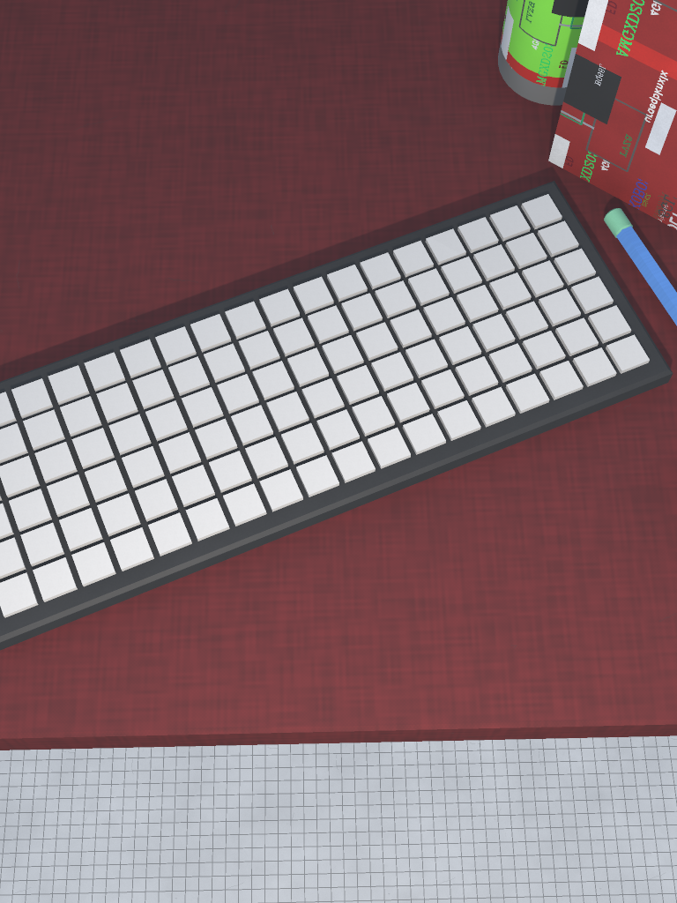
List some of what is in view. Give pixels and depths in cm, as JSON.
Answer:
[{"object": "keyboard", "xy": [303, 404], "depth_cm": 61.9}]

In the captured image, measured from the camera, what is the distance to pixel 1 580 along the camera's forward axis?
0.580 metres

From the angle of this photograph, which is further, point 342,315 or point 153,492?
point 342,315

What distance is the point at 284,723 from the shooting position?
567 millimetres

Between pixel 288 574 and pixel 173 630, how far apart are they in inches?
2.39

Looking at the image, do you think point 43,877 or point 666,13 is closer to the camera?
point 666,13

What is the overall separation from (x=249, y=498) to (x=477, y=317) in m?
0.153

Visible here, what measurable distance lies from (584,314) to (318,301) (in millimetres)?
137

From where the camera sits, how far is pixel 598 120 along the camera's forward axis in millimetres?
649

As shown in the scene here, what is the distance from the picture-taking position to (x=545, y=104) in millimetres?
716

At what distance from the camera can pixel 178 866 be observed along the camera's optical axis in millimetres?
1177

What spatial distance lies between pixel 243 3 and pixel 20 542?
36.4 centimetres

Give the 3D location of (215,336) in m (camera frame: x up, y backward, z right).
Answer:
(0.059, -0.632, -0.063)

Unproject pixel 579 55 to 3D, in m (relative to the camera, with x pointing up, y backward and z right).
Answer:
(0.198, -0.620, 0.121)

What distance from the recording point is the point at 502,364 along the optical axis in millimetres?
626

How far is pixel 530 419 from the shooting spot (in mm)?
616

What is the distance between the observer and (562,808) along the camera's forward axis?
1201 mm

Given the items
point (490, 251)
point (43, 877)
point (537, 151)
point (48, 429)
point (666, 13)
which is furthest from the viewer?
point (43, 877)
